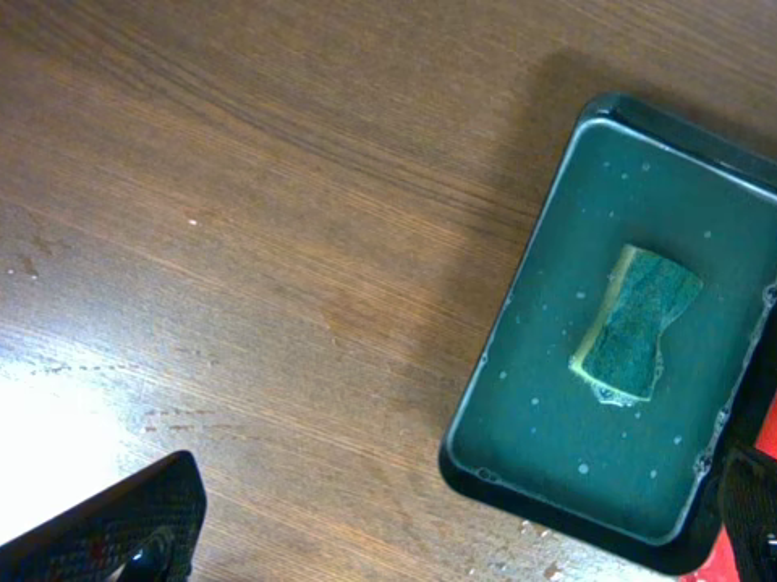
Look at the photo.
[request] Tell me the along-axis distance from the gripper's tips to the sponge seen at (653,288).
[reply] 0.241 metres
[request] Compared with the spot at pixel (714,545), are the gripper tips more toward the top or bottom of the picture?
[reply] Top
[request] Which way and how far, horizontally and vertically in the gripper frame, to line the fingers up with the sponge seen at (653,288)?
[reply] Right by 0.123 metres and down by 0.077 metres
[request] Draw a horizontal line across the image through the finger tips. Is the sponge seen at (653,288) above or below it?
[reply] Above
